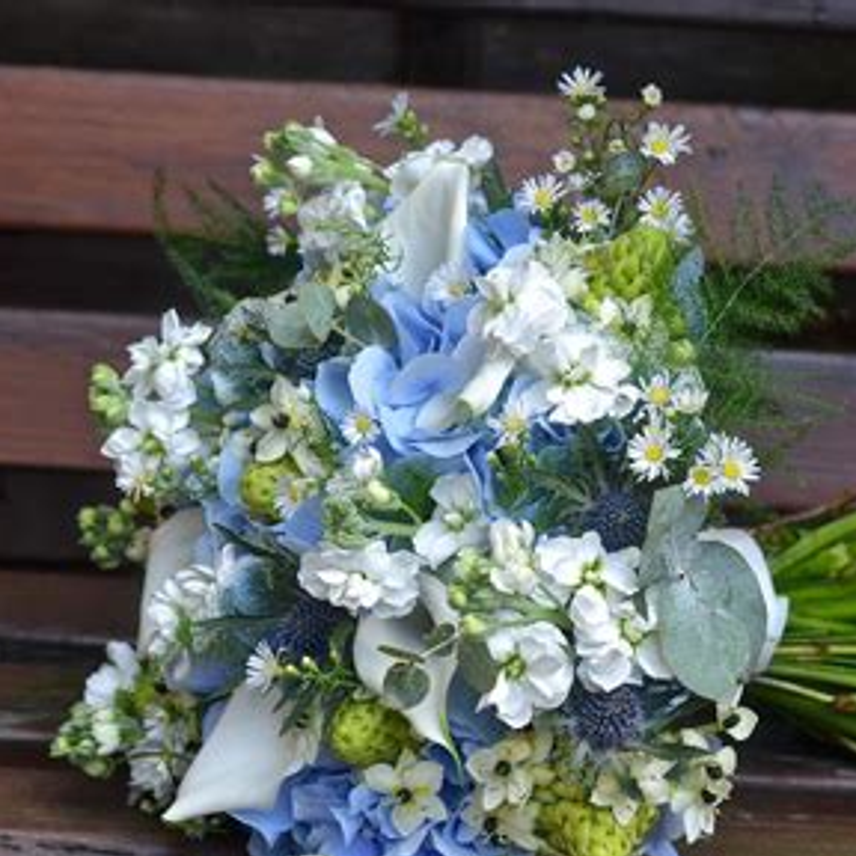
How much distance separates the camera from the white calla lily at x=411, y=640 (cm)? 114.5 centimetres.
Estimate the camera's range to the green fern frond at x=221, y=248. Answer in cm. 137.8 centimetres.
How wide does the hand have to open to take the green fern frond at x=221, y=248 (cm)? 4.1 centimetres.
how wide the eucalyptus leaf at x=711, y=619 is (cm)? 3.9 centimetres.
Find the distance between the bridal bouquet and the camera. Answer in cm. 113.5 centimetres.
Could you work out the distance between the bridal bouquet at x=482, y=551 and the green fern frond at x=221, y=248 (cm)? 29.6 centimetres.
